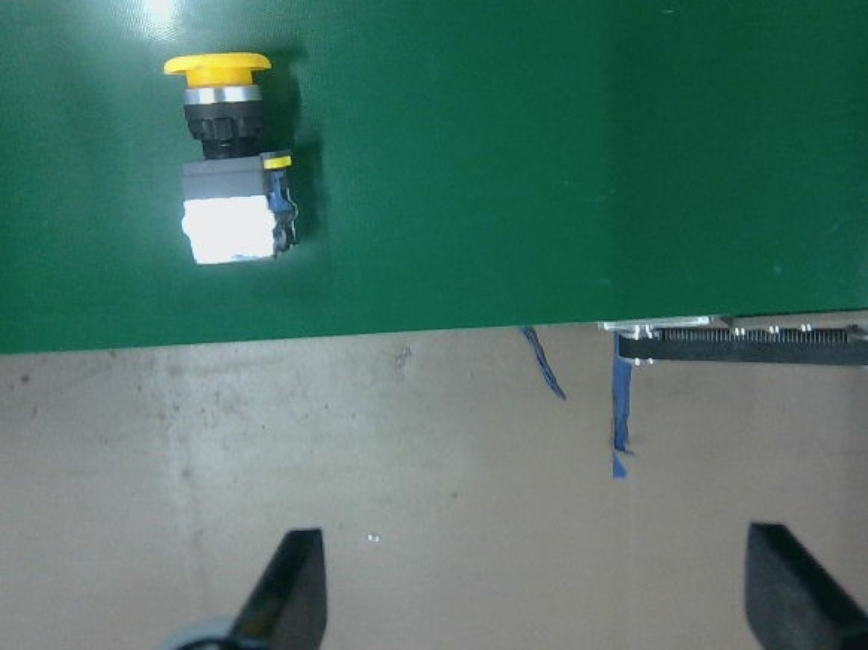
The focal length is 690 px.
Does the yellow-capped button at <206, 69> lie closer than 16cm to the tips of the claw? True or false? False.
